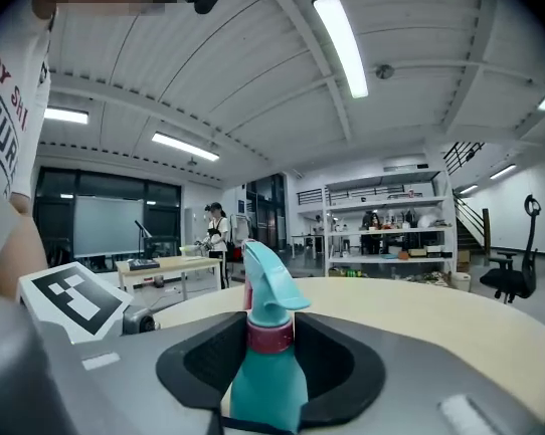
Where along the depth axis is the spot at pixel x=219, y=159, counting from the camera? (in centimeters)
That's 343.0 centimeters.
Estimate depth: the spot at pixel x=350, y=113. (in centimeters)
210.3 centimeters from the camera.
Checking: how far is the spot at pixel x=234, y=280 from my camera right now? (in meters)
3.368 meters.
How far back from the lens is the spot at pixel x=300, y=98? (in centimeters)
It's 192.3 centimeters away.
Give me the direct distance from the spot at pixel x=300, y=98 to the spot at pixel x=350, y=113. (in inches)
It comes to 34.0 inches.
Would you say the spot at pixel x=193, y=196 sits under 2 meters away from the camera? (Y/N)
N
